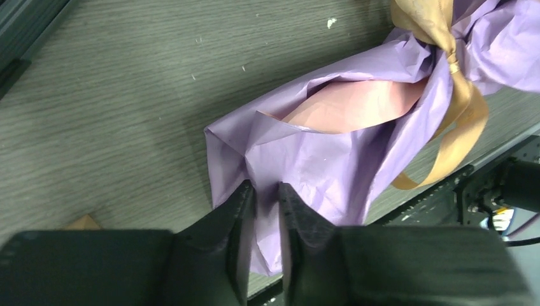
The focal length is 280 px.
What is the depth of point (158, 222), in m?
0.18
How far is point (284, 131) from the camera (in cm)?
13.1
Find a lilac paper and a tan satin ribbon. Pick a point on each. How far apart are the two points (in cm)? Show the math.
Lilac paper: pixel (340, 168), depth ≈ 16.1 cm
Tan satin ribbon: pixel (422, 16), depth ≈ 17.6 cm
Offset in the image plane ≈ 11.3 cm
Depth offset = 17.6 − 16.1 = 1.5 cm
Total distance = √(offset in the image plane² + depth offset²) = √(11.3² + 1.5²) = 11.4 cm
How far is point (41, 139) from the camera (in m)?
0.14
